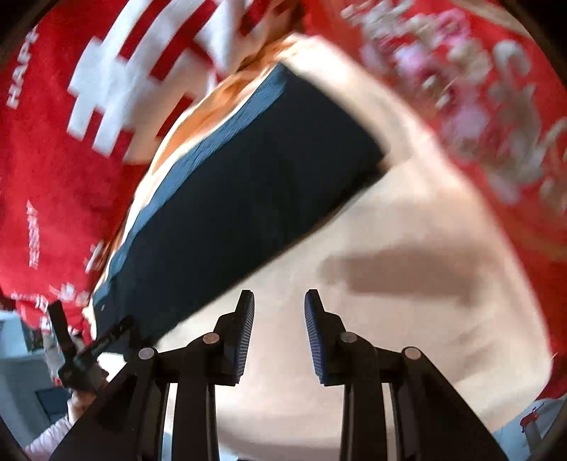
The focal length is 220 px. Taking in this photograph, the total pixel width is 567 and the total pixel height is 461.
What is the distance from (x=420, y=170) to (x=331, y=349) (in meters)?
0.128

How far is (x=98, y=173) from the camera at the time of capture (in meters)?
0.218

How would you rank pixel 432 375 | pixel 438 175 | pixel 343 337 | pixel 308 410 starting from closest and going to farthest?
pixel 432 375, pixel 343 337, pixel 438 175, pixel 308 410

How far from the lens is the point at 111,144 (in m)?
0.195

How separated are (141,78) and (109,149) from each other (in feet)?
0.345

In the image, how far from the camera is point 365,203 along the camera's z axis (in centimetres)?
14.2

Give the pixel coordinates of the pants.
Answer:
(241, 199)

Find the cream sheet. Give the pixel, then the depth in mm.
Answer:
(408,284), 128 mm

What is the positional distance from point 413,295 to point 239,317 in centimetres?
11.5

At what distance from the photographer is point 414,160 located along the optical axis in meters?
0.122

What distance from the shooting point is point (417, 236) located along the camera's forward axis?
4.93 inches

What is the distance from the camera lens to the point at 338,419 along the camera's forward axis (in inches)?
5.79

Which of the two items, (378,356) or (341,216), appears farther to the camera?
(341,216)

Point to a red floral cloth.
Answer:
(496, 89)

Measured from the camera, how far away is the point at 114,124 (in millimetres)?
174

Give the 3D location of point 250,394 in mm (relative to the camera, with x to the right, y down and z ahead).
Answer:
(-31, 165, 193)

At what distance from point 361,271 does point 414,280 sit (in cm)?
3.9

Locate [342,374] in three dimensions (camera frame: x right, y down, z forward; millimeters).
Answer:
(23, 47, 65)

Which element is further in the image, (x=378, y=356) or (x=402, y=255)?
(x=402, y=255)
